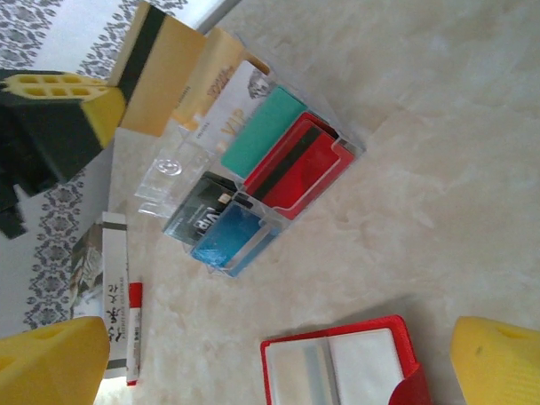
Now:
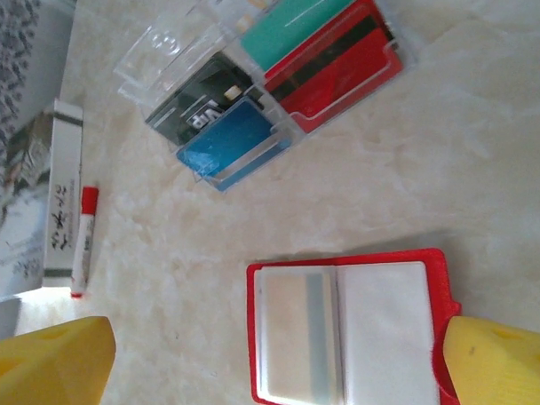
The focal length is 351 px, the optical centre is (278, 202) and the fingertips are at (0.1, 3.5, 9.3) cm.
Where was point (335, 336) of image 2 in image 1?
[333, 404]
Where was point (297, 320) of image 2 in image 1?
[302, 391]
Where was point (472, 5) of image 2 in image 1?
[397, 99]
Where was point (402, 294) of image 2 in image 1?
[378, 360]
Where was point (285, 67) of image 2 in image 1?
[258, 174]
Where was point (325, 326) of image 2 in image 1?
[324, 395]
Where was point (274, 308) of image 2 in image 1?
[283, 382]
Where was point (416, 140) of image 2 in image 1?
[374, 217]
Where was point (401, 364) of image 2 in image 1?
out of view
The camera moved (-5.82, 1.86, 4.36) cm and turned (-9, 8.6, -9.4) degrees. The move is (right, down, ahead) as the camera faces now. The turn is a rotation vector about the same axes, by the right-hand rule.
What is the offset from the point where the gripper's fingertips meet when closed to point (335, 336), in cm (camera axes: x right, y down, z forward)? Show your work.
In image 1: (333, 404)
Lens distortion: small
Without the rotation = (333, 404) rotated by (9, -8.6, 9.4) degrees = (251, 337)
Parallax in x = 251 - 335 = -84 px
Pixels from centre = 251 - 278 = -27 px
Depth = (focal length * move right - pixels from centre * move ahead) / parallax = (351 * (-5.82) - (-27) * 4.36) / (-84) = (-2042.82 - (-117.72)) / (-84) = -1925.1 / (-84) = 22.9 cm
Right of the camera = (x - centre x) * depth / focal length = (335 - 278) * 22.9 / 351 = 3.7 cm
Down from the camera = (y - centre y) * depth / focal length = (336 - 202) * 22.9 / 351 = 8.7 cm
From the fingertips = (right, down, depth) - fingertips = (3.7, 8.7, 22.9) - (0.1, 3.5, 9.3) = (3.6, 5.2, 13.6) cm
Between the fingers? no
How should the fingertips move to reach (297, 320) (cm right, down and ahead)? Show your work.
In image 1: (302, 391)
Lens distortion: small
Without the rotation = (302, 391) rotated by (9, -8.6, 9.4) degrees = (224, 323)
Parallax in x = 224 - 297 = -73 px
Pixels from centre = 224 - 278 = -54 px
Depth = (focal length * move right - pixels from centre * move ahead) / parallax = (351 * (-5.82) - (-54) * 4.36) / (-73) = (-2042.82 - (-235.44)) / (-73) = -1807.38 / (-73) = 24.8 cm
Right of the camera = (x - centre x) * depth / focal length = (297 - 278) * 24.8 / 351 = 1.3 cm
Down from the camera = (y - centre y) * depth / focal length = (320 - 202) * 24.8 / 351 = 8.3 cm
From the fingertips = (right, down, depth) - fingertips = (1.3, 8.3, 24.8) - (0.1, 3.5, 9.3) = (1.2, 4.8, 15.5) cm
Between the fingers? no
